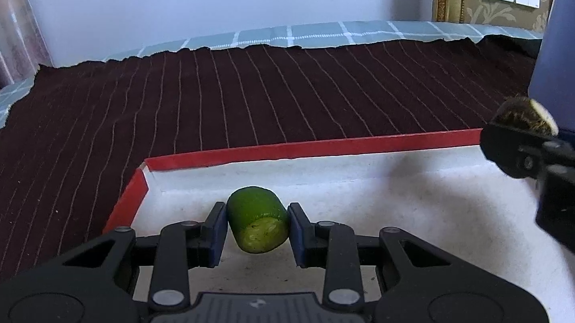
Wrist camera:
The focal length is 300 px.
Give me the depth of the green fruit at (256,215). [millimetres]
Roughly 130 mm
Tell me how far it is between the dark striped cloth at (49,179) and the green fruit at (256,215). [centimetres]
Roughly 25.0 cm
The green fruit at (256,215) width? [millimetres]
Roughly 27 mm
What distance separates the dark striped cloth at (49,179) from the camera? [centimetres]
Roughly 25.7 cm
